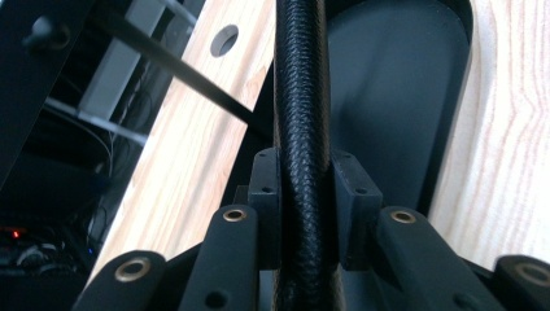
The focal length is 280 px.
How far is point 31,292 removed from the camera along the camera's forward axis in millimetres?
1140

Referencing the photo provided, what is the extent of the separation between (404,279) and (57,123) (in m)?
1.825

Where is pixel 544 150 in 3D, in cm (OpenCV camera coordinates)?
(15.4, -0.3, 16.1)

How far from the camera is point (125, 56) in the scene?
1344 mm

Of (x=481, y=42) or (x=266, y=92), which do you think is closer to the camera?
(x=481, y=42)

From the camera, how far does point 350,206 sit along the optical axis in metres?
0.077

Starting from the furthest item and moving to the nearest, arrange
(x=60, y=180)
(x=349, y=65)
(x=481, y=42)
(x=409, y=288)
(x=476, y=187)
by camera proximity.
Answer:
1. (x=60, y=180)
2. (x=349, y=65)
3. (x=481, y=42)
4. (x=476, y=187)
5. (x=409, y=288)

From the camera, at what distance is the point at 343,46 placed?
0.859 ft

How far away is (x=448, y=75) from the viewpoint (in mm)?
201

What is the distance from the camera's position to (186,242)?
0.959 ft

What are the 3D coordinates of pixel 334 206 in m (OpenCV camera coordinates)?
(0.019, 0.017, 0.092)

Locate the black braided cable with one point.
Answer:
[301,130]

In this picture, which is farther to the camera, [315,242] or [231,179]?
[231,179]

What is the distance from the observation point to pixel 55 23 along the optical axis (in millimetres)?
119

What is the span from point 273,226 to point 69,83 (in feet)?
5.557

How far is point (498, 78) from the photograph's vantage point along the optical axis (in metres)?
0.185

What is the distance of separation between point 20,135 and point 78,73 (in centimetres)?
160.0

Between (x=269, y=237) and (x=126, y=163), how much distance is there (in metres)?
1.625
